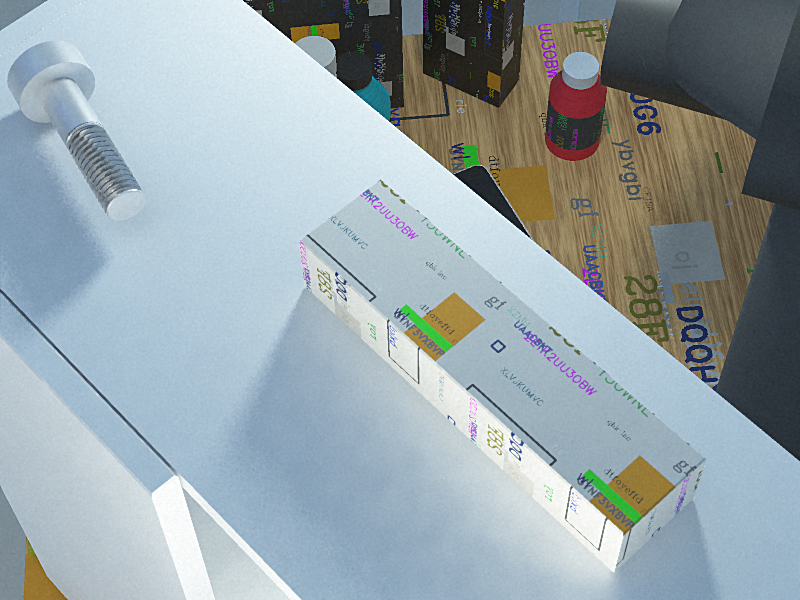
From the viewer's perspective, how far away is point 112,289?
721 millimetres

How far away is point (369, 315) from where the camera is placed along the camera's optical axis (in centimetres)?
67.9

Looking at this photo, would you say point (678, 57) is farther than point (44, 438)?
Yes

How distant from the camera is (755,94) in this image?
84.9cm

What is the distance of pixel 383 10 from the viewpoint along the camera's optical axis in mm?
1330

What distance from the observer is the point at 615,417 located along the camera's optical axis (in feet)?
2.10

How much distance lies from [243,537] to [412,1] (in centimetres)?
199.2

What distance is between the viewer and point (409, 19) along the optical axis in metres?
2.54

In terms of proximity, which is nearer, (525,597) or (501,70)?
(525,597)

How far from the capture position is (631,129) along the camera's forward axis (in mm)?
1422

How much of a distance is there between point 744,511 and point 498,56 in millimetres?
783

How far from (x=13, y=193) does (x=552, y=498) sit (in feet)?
0.97

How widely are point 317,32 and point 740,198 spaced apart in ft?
1.28

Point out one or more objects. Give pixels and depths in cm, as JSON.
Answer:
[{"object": "box", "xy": [501, 374], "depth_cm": 65.1}, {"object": "bolt", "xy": [64, 103], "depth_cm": 74.3}]

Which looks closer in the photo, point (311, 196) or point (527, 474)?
point (527, 474)

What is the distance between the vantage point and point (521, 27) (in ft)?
4.56

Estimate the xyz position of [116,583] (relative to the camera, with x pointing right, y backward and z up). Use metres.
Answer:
(-0.163, -0.921, -0.163)

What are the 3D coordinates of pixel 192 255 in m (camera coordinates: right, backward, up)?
(-0.095, -0.730, 0.020)
